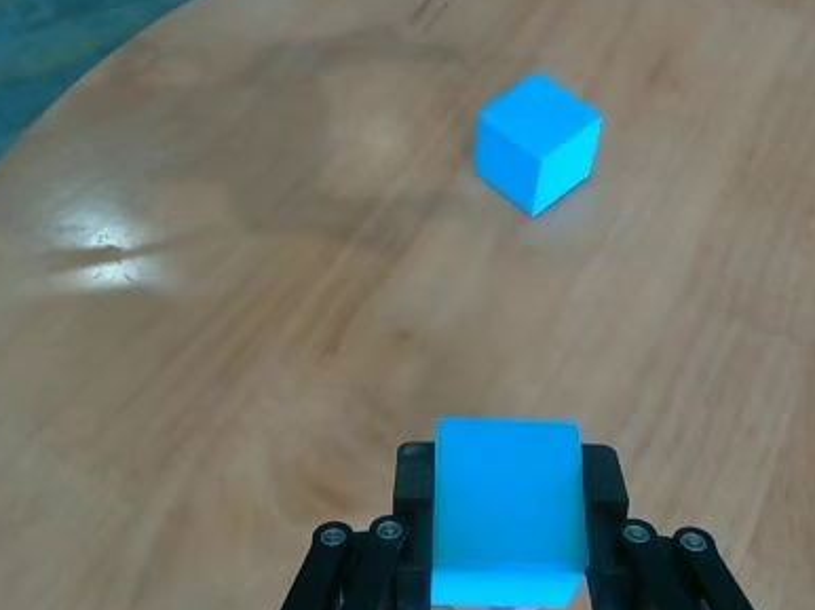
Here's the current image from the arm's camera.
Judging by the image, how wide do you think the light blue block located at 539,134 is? I'd put it at 4.2 cm.
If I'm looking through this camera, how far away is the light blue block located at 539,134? 27.6 cm from the camera.
